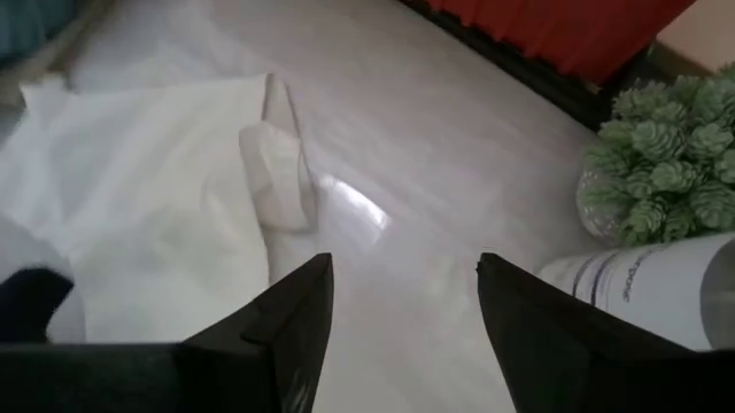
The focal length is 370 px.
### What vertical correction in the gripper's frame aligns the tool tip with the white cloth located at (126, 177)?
Move the gripper 36 millimetres down.

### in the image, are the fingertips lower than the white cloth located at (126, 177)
Yes.

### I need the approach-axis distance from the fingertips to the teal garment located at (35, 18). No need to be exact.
281 millimetres in the pointing direction.

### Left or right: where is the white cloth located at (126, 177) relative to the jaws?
Looks like left.

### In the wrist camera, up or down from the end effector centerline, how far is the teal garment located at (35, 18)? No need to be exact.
About 99 millimetres up.

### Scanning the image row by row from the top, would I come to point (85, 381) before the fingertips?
No.

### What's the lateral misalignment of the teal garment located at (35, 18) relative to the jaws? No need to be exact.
Roughly 316 millimetres left.

